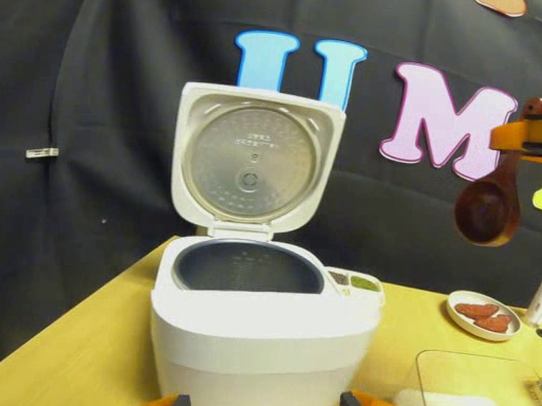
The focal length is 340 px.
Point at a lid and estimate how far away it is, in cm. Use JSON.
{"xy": [257, 135], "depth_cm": 47.4}
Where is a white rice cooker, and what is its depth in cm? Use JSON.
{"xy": [266, 317], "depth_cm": 29.5}
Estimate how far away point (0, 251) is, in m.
0.71
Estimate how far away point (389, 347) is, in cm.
56.4
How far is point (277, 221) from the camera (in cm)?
56.0
